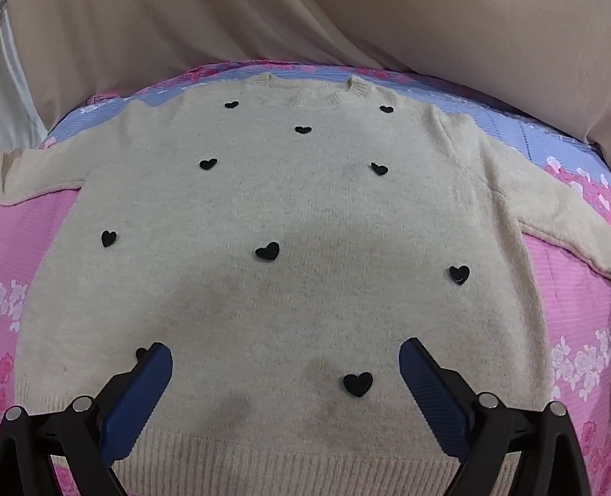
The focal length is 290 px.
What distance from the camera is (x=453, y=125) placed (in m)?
0.32

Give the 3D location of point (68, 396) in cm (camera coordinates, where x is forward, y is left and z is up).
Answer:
(15.1, 19.5, -12.2)

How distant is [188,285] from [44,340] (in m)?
0.17

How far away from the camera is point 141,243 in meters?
0.24

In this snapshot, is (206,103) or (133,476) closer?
(133,476)

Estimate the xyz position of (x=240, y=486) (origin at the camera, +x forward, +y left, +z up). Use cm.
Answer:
(13.1, 3.8, -15.1)

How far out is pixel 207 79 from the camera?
48.9cm

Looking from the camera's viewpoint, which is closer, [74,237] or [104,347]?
[104,347]

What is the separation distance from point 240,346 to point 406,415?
0.406 ft

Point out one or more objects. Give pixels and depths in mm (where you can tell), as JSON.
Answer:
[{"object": "bed sheet", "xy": [583, 311]}, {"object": "sweater", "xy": [285, 237], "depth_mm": 240}, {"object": "beige cushion", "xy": [285, 9]}]

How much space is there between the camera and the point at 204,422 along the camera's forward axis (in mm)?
154

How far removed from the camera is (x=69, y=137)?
1.277 ft

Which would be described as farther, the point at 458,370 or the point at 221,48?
the point at 221,48

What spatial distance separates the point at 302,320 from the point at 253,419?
0.08 m

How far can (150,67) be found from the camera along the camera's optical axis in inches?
19.00

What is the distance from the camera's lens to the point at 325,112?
349 mm

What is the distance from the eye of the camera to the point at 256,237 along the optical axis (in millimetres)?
240

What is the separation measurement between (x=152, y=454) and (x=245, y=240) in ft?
0.61
